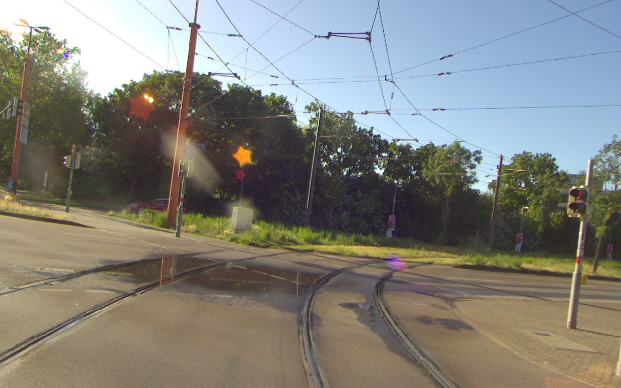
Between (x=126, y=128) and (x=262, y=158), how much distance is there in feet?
39.5

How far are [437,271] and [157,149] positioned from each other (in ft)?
99.4

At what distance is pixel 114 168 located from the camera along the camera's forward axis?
44713 millimetres

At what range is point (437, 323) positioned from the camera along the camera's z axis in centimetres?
892

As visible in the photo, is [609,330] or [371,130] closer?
[609,330]

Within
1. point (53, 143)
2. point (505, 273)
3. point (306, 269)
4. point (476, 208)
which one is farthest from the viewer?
point (476, 208)

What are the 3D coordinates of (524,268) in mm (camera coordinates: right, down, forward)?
(11211, 3804, 25615)

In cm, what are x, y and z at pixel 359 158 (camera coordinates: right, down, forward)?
(558, -395, 5650)

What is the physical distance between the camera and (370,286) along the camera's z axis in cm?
1278

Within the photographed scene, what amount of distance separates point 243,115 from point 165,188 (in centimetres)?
1059

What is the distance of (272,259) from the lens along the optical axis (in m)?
16.7

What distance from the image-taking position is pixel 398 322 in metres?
8.39

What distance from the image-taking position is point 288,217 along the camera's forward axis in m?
52.2

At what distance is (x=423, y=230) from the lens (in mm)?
59425

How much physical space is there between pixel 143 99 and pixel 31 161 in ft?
65.0

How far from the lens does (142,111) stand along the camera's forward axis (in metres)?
42.6

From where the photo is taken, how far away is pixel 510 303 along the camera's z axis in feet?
44.5

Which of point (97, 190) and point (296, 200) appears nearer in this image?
point (97, 190)

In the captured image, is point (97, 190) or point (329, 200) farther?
point (329, 200)

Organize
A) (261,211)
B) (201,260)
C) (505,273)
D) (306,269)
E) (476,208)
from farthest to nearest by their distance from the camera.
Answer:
(476,208), (261,211), (505,273), (306,269), (201,260)

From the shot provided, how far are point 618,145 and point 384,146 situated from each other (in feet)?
101

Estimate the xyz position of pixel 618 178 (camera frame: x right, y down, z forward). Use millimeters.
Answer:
(17517, -816, 28105)

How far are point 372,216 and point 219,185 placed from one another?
20.5 meters
